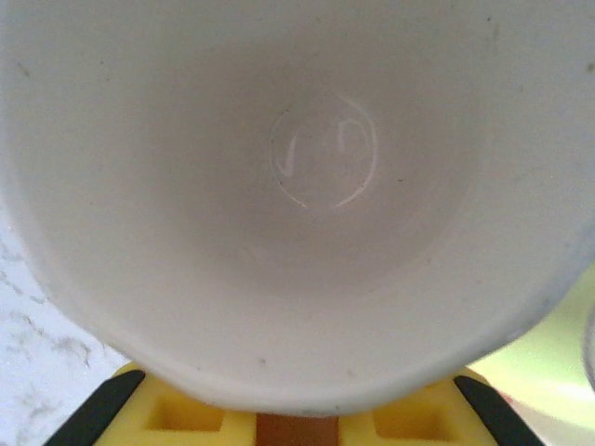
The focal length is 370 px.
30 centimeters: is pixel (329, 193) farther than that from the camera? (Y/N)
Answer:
N.
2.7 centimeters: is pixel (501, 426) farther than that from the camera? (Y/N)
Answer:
Y.
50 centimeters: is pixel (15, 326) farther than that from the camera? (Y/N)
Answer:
N.
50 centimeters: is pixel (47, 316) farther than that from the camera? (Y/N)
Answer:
N.
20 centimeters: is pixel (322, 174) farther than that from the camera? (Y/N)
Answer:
N.
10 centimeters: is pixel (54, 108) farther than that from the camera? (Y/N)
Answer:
N.
